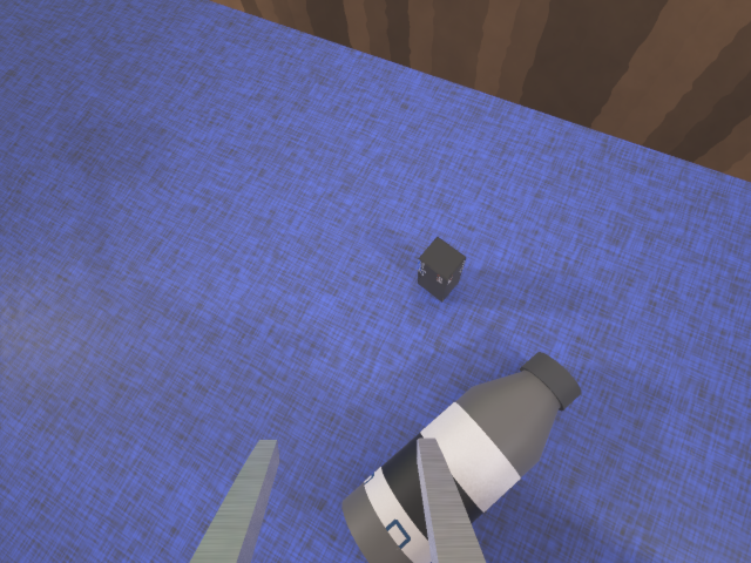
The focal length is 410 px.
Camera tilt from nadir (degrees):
18
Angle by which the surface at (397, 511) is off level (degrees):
14
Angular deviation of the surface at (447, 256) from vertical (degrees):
90
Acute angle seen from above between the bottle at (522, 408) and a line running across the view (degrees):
39
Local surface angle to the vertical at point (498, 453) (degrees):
79
